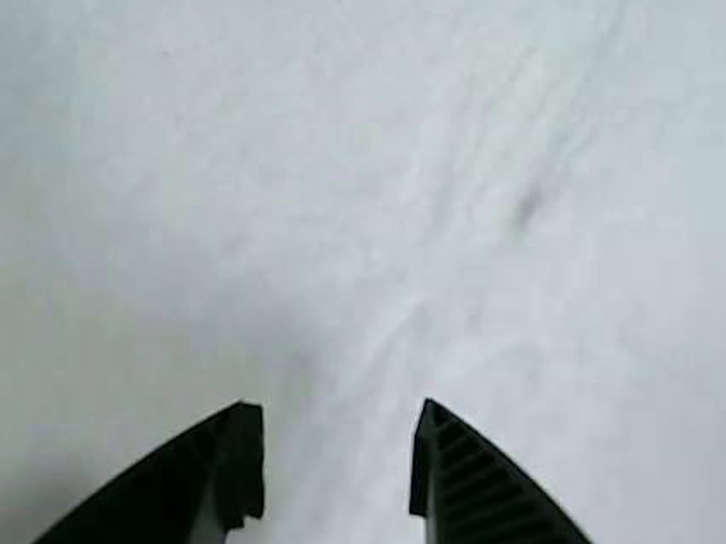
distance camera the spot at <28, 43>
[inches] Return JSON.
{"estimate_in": 7.6}

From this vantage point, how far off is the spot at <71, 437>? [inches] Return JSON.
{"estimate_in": 6.2}

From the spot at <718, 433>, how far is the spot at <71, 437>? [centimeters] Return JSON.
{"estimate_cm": 13.5}

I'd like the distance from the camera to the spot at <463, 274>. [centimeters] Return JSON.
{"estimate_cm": 17.6}

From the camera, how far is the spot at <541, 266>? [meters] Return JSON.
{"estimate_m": 0.177}

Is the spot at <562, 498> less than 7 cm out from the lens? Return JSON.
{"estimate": false}

